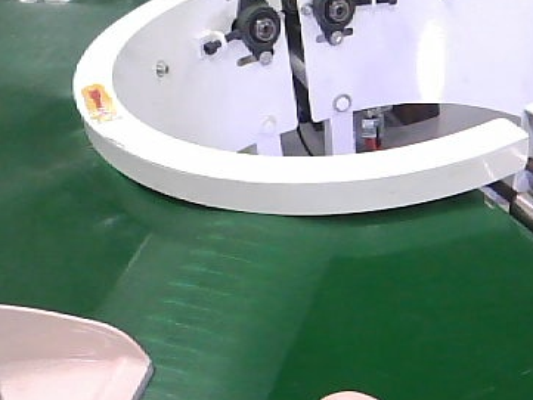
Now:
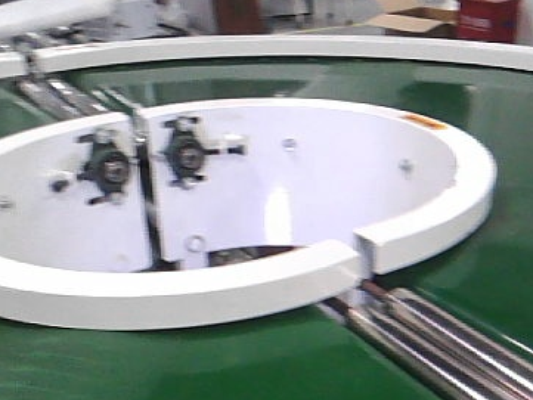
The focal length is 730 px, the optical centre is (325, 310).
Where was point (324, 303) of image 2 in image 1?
[488, 187]
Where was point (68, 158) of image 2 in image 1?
[219, 16]
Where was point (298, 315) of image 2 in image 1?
[462, 200]
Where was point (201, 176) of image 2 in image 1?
[350, 29]
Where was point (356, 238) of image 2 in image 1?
[525, 115]
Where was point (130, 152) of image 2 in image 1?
[278, 6]
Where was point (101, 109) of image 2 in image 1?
out of view
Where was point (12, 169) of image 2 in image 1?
[167, 31]
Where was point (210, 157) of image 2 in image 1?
[359, 7]
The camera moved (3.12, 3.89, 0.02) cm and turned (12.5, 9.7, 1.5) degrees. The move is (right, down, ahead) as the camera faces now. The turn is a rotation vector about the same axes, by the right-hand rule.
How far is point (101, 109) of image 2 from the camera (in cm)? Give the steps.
Same point in image 1: out of view, so can't triangulate
Depth ~ 123.6 cm
